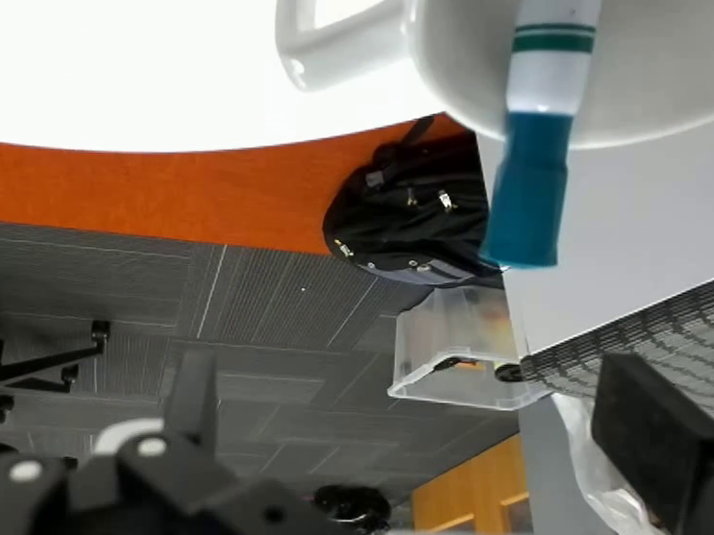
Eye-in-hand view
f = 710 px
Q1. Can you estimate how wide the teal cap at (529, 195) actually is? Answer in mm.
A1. roughly 15 millimetres

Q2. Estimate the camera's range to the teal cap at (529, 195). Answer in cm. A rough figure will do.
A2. About 15 centimetres.

